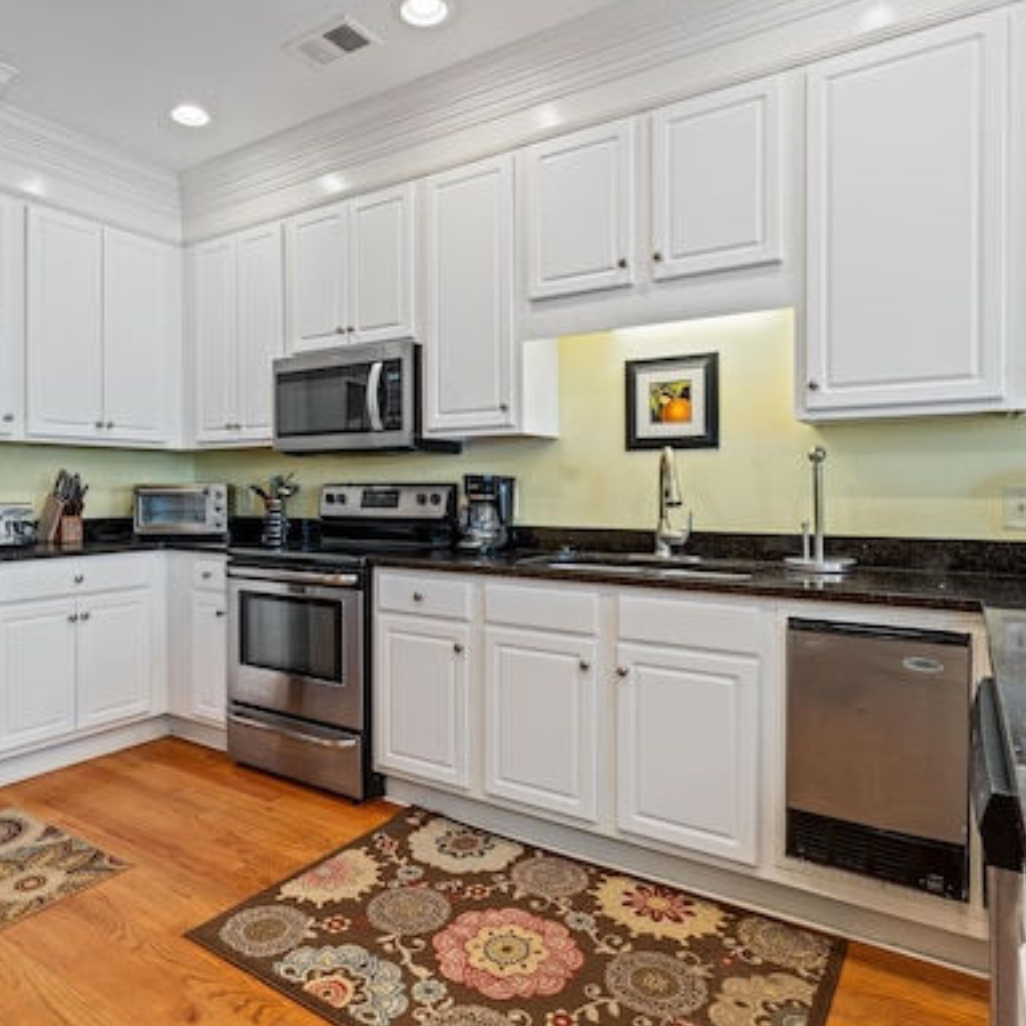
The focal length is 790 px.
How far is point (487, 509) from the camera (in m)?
3.182
